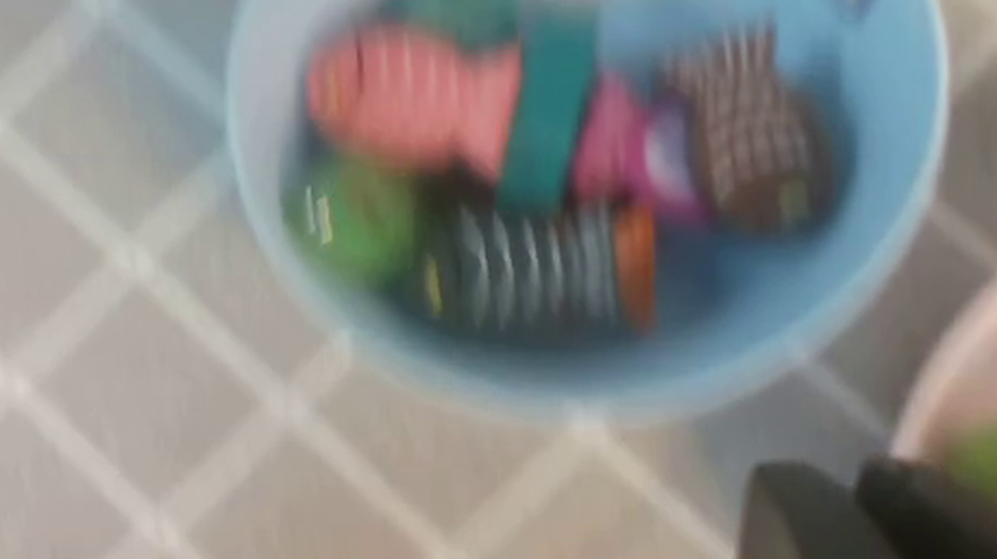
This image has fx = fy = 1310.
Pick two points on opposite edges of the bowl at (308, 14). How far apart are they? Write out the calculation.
Physical size ≈ 11.8 cm
Opposite edges: (227, 94), (945, 94)
Size in pixels = 945 - 227 = 718 px
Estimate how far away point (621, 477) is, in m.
0.26
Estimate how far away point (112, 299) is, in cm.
28.0
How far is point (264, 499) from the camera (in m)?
0.27
